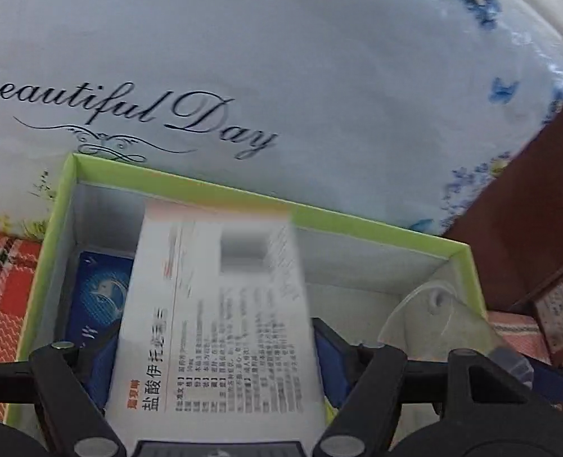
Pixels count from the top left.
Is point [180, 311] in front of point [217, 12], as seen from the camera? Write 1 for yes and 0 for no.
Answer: 1
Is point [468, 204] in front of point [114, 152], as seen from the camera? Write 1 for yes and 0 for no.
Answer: 0
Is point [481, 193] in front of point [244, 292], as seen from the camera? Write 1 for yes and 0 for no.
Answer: 0
